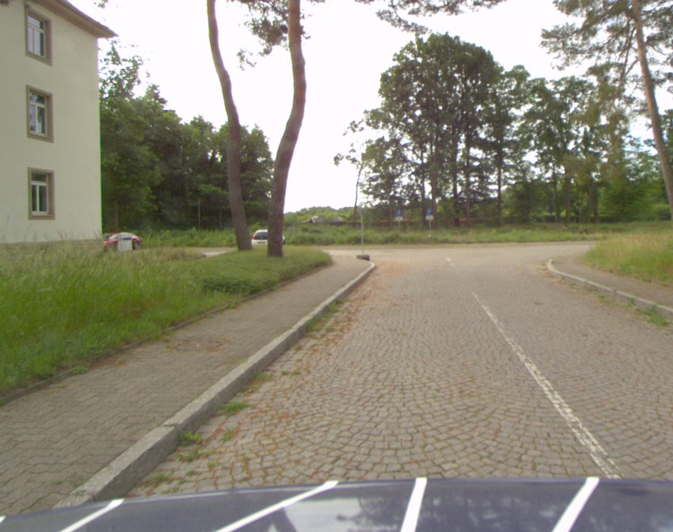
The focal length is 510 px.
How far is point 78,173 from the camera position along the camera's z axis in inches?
1066

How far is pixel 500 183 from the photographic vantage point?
69.2m

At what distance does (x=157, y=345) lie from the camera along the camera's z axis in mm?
7306

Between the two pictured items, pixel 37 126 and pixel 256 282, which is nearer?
pixel 256 282

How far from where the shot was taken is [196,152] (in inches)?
2968

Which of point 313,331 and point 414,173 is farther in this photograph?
point 414,173

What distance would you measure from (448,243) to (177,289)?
31.7m

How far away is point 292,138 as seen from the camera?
16589 mm

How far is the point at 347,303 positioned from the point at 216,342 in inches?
180

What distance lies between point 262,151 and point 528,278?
58.9 metres

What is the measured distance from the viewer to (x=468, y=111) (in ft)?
215

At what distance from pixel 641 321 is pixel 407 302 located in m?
4.76

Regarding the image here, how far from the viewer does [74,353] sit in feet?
20.5

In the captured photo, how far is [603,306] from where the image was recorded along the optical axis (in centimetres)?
993

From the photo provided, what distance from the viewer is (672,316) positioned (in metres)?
7.99

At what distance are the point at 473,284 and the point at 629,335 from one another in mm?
6619

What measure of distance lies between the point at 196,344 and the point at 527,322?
530 cm

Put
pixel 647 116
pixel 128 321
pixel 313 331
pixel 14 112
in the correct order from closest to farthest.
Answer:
pixel 128 321 → pixel 313 331 → pixel 14 112 → pixel 647 116

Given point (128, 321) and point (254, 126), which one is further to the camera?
point (254, 126)

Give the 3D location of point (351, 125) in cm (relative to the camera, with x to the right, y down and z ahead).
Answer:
(285, -2105, 7537)

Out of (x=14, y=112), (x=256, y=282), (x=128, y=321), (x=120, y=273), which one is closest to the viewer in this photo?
(x=128, y=321)

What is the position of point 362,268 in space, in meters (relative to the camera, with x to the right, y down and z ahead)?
(1.18, 0.08, 19.32)

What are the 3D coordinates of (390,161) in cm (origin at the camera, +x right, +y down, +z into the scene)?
(771, -1378, 6577)
